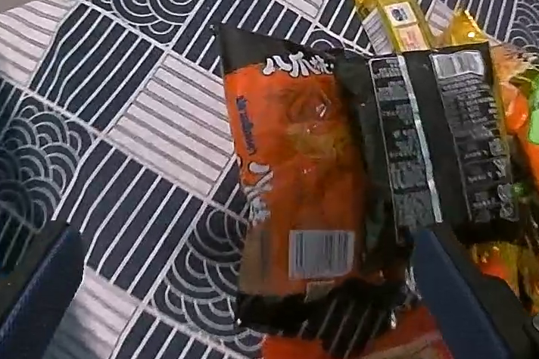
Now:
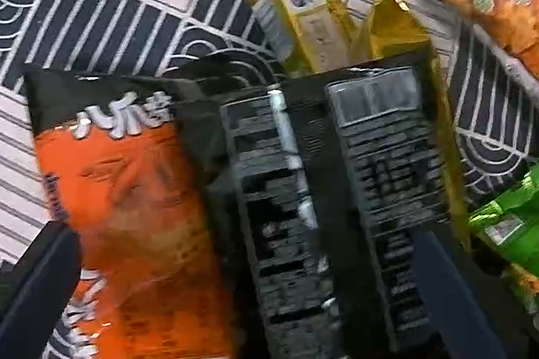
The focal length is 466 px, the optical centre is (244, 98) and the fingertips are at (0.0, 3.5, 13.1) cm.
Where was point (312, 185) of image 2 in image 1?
[420, 110]
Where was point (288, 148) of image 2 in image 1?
[407, 87]
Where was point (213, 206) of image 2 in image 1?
[360, 120]
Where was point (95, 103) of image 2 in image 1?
[277, 54]
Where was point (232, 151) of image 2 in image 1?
[374, 86]
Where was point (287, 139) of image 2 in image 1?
[407, 82]
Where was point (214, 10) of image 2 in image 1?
[334, 20]
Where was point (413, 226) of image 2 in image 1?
[480, 139]
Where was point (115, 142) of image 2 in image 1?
[292, 79]
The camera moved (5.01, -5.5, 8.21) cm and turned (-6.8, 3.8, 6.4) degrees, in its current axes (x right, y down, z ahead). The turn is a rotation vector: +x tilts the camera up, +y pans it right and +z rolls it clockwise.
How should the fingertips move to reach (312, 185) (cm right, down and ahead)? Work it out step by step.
In image 1: (420, 110)
Lens distortion: small
Without the rotation = (420, 110) rotated by (6.8, -3.8, -6.4) degrees = (384, 37)
Shift in y = 37 - 185 = -148 px
Pixels from centre = 37 - 98 = -61 px
Depth = (focal length * move down - pixels from centre * move ahead) / shift = (466 * (-5.5) - (-61) * 8.21) / (-148) = (-2563 - (-500.81)) / (-148) = -2062.19 / (-148) = 13.9 cm
Right of the camera = (x - centre x) * depth / focal length = (312 - 244) * 13.9 / 466 = 2.0 cm
Down from the camera = (y - centre y) * depth / focal length = (185 - 98) * 13.9 / 466 = 2.6 cm
From the fingertips = (right, down, depth) - fingertips = (2.0, 2.6, 13.9) - (0.0, 3.5, 13.1) = (2.0, -0.9, 0.8) cm
Would closing now pinch that exact spot? maybe
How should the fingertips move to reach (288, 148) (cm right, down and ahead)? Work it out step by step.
In image 1: (407, 87)
Lens distortion: small
Without the rotation = (407, 87) rotated by (6.8, -3.8, -6.4) degrees = (370, 16)
Shift in y = 16 - 148 = -132 px
Pixels from centre = 16 - 98 = -82 px
Depth = (focal length * move down - pixels from centre * move ahead) / shift = (466 * (-5.5) - (-82) * 8.21) / (-132) = (-2563 - (-673.22)) / (-132) = -1889.78 / (-132) = 14.3 cm
Right of the camera = (x - centre x) * depth / focal length = (288 - 244) * 14.3 / 466 = 1.4 cm
Down from the camera = (y - centre y) * depth / focal length = (148 - 98) * 14.3 / 466 = 1.5 cm
From the fingertips = (right, down, depth) - fingertips = (1.4, 1.5, 14.3) - (0.0, 3.5, 13.1) = (1.4, -2.0, 1.2) cm
Would closing now pinch that exact spot? no
